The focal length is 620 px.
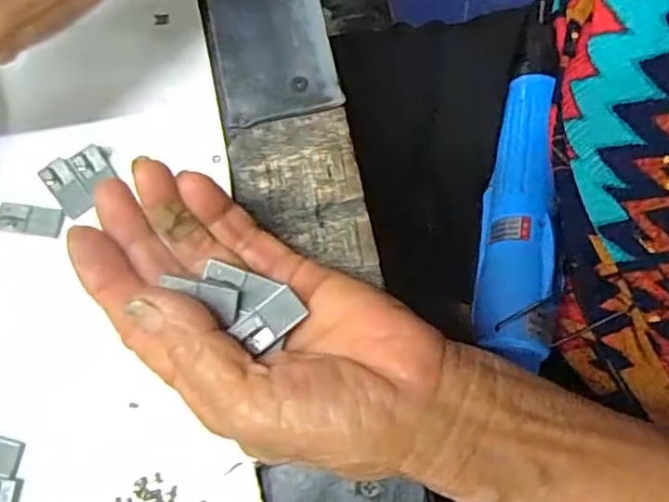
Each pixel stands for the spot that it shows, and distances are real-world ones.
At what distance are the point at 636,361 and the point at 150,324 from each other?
0.206m

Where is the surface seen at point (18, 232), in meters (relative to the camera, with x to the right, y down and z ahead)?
(-0.135, -0.008, 0.265)

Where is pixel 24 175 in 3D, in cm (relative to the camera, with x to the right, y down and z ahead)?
(-13.6, -3.3, 27.1)

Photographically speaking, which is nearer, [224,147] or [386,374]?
[386,374]

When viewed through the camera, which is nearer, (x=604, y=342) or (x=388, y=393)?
(x=388, y=393)

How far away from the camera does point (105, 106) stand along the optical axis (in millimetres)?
284

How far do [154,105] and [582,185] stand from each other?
0.192 meters

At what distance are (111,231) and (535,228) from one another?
0.610ft

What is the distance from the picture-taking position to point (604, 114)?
0.233 m

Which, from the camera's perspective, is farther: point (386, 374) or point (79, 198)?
point (79, 198)

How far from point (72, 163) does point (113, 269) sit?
0.284 feet

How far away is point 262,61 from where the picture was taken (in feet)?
0.912

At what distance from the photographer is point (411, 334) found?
0.194m

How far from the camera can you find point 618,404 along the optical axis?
0.284 meters

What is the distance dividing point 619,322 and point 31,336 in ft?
0.823

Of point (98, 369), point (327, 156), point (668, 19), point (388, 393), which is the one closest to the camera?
point (388, 393)

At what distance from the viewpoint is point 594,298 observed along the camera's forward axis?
0.917 feet

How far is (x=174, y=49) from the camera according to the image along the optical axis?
0.954 ft

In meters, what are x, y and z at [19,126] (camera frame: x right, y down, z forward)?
(-0.143, -0.056, 0.280)

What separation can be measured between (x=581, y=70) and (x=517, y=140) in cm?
7.0

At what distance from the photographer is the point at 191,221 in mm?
215

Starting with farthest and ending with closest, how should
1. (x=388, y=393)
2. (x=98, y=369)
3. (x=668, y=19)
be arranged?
(x=98, y=369)
(x=668, y=19)
(x=388, y=393)

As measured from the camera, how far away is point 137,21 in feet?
0.970
